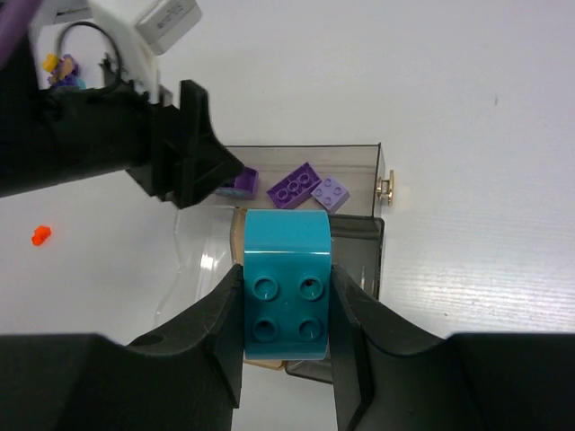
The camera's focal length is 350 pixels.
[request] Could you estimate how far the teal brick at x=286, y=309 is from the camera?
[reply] 12.9 cm, roughly.
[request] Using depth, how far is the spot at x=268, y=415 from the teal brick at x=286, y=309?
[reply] Straight line: 32.2 cm.
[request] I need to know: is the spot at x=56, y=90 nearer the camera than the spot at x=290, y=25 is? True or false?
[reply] true
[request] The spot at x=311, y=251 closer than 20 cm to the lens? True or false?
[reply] true
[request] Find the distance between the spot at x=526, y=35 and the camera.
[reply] 40.1 cm or so.
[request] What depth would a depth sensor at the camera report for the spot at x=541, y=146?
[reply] The depth is 36.9 cm.
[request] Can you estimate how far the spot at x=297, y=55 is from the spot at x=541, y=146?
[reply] That's roughly 32.3 cm.
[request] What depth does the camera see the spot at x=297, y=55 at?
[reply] It's 49.5 cm away.
